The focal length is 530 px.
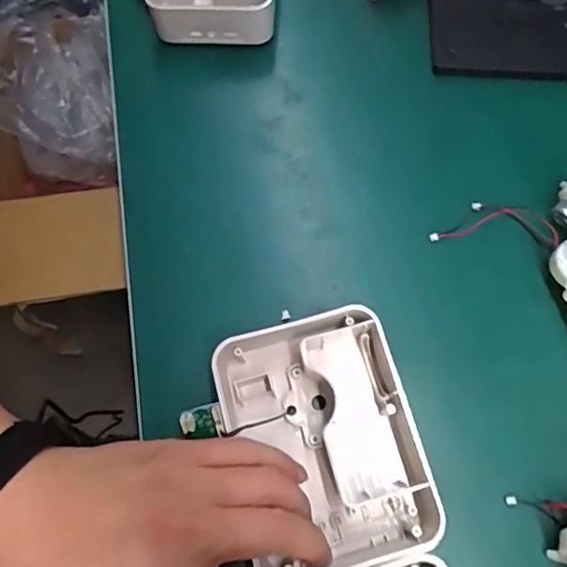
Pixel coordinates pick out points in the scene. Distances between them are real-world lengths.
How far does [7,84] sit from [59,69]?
91mm

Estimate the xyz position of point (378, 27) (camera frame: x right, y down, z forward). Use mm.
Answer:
(80, -216, 425)

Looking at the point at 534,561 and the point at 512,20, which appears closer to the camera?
the point at 534,561

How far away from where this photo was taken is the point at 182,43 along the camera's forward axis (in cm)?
41.7

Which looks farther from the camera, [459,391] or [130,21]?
[130,21]

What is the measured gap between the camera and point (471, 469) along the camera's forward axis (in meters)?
0.34

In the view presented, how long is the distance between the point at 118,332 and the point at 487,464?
0.67m

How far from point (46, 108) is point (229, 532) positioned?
2.695 feet

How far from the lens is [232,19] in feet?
1.28

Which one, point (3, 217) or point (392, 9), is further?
point (3, 217)

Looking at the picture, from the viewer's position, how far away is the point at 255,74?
1.368 feet

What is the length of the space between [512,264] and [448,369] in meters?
0.08

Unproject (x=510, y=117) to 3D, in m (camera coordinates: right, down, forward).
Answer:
(0.174, -0.128, 0.393)

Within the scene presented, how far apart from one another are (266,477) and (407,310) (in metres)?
0.15

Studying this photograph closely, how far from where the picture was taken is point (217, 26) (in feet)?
1.30

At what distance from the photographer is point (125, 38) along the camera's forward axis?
0.45 meters

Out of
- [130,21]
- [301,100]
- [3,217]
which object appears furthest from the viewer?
[3,217]

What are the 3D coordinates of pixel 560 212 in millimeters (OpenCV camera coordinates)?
(188, -49, 352)

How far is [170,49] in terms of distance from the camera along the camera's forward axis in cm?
42.9

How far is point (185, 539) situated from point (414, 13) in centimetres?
41.3

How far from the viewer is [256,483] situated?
265 mm

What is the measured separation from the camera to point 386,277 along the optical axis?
36.2cm

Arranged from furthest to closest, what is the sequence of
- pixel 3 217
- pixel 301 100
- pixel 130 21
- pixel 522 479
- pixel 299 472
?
pixel 3 217 > pixel 130 21 > pixel 301 100 > pixel 522 479 > pixel 299 472
